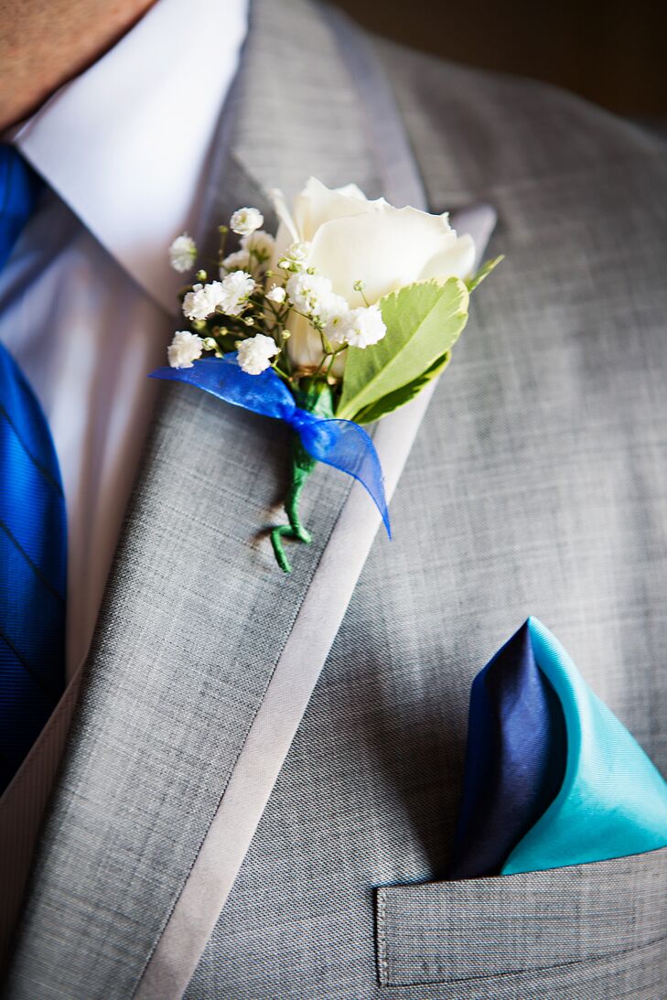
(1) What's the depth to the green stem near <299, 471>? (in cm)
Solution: 27.3 centimeters or so.
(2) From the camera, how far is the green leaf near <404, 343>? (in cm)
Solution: Approximately 25.0 centimeters.
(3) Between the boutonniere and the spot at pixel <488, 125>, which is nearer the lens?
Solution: The nearer one is the boutonniere.
